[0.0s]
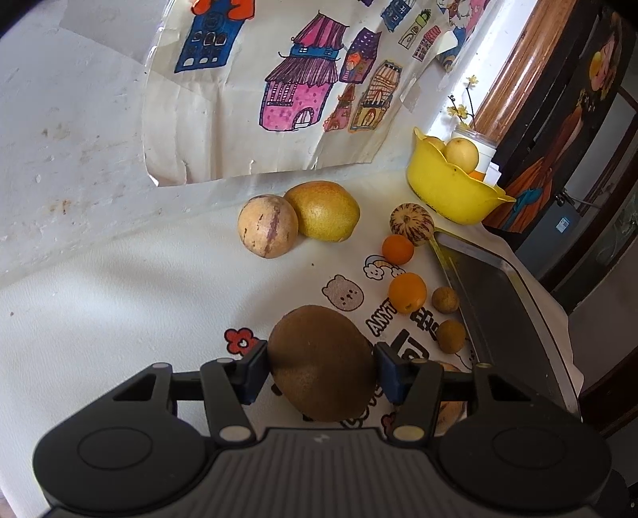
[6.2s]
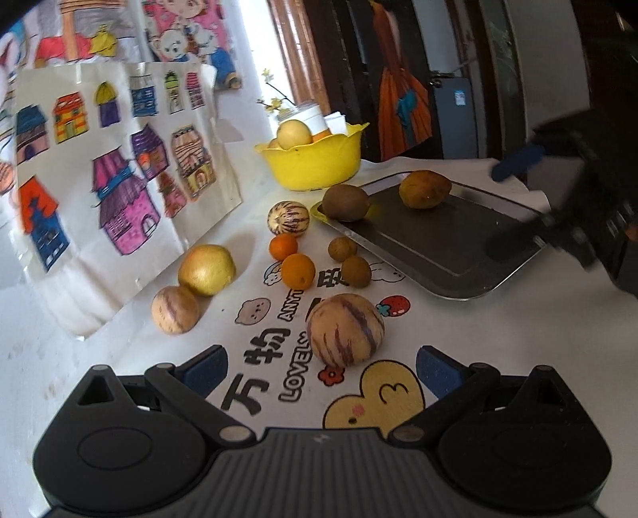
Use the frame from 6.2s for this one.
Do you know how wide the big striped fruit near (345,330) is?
0.05 m
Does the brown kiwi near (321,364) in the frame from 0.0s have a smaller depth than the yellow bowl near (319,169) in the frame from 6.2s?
Yes
